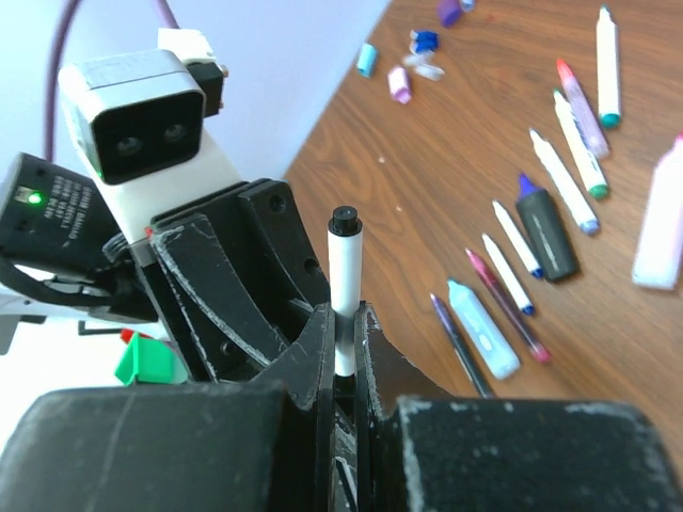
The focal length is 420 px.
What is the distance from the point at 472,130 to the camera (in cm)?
42.6

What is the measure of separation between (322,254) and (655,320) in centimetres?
39.9

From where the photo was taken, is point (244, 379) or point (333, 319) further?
point (244, 379)

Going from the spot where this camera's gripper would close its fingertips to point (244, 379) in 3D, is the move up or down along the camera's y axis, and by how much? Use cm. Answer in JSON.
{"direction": "down", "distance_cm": 3.5}

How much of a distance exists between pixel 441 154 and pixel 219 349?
1.139 ft

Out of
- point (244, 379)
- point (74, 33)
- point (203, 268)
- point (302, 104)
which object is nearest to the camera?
point (203, 268)

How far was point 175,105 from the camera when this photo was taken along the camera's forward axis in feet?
0.486

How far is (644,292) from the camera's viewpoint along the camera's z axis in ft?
0.884

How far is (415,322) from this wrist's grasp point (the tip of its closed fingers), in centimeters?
27.9

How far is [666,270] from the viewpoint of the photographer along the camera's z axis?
0.253m

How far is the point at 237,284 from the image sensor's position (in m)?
0.167

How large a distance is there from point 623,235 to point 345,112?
455mm

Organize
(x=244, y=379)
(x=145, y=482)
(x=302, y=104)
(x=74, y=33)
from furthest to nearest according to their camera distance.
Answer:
(x=302, y=104), (x=74, y=33), (x=244, y=379), (x=145, y=482)

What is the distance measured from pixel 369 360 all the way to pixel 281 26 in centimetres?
66.1

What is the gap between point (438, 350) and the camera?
15.20 inches

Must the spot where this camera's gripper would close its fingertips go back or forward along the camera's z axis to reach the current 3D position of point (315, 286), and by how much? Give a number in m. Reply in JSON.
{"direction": "forward", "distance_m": 0.038}

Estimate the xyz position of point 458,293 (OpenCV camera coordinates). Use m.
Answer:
(0.095, 0.027, 0.369)

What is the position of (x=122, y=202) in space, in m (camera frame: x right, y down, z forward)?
(-0.090, -0.024, 0.164)

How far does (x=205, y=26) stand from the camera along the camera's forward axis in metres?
0.595

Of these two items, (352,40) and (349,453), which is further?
(352,40)

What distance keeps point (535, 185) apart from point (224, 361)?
0.291m

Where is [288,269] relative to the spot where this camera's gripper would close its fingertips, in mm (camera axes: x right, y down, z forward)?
(-25, -15, 34)

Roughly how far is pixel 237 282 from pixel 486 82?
0.373 meters

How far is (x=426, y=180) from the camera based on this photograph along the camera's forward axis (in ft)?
1.505

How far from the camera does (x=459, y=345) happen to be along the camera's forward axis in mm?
360

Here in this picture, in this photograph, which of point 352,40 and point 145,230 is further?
point 352,40

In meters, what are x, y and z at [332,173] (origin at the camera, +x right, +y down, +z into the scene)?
(-0.026, -0.132, 0.621)
